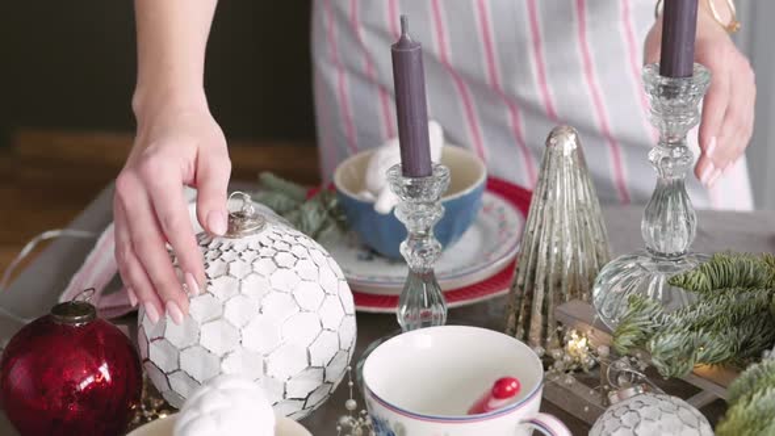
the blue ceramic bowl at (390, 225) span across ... 0.13 m.
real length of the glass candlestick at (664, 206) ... 0.21 m.
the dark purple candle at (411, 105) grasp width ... 0.02 m.
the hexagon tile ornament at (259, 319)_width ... 0.16 m.
